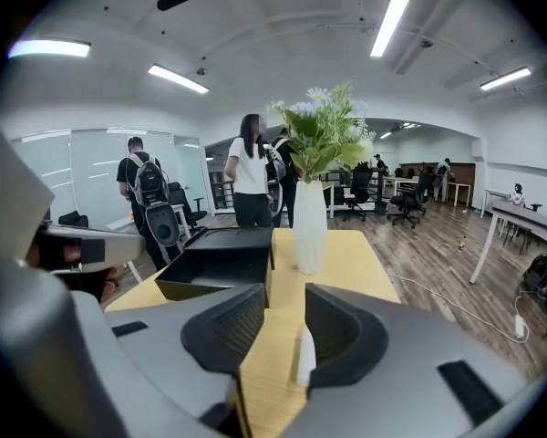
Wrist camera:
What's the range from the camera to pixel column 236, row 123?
119.7 inches or so.

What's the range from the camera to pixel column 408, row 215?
73.4 inches or so.

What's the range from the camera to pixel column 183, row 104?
102.1 inches or so.

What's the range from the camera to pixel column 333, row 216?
103.5 inches or so.

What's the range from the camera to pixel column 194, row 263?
13.0 inches or so.

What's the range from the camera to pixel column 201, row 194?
142.3 inches or so.

